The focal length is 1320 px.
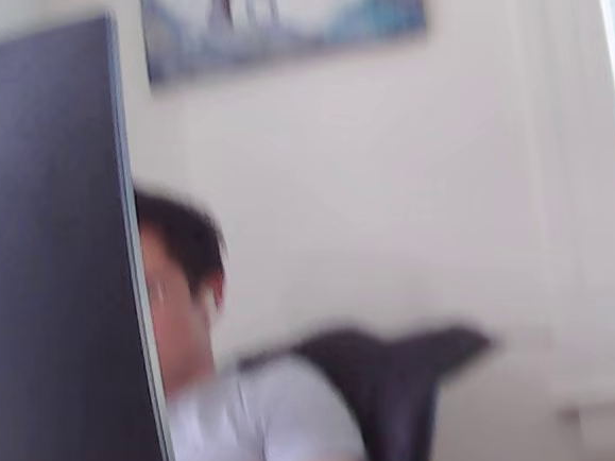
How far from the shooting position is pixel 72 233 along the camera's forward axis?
768 mm

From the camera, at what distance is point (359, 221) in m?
2.048

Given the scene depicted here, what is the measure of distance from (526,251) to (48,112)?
1.307 metres

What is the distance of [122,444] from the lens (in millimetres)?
757

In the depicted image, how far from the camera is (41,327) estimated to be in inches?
30.29

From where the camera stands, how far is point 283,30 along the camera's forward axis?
2090 mm

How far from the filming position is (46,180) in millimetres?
774

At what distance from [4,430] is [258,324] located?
1318 millimetres

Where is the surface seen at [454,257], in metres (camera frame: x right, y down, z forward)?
(0.226, 0.042, 2.009)

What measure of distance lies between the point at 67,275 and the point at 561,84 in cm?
134.1

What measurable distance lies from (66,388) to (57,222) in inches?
3.86

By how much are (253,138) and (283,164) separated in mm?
66

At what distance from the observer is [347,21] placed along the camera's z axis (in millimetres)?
2064

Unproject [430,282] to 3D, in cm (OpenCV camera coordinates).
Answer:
(19.1, 8.0, 201.7)

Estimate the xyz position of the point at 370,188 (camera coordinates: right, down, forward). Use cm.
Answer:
(9.8, -6.5, 204.5)

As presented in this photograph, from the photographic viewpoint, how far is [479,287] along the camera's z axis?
199.7 cm

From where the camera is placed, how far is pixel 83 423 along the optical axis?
0.762 meters
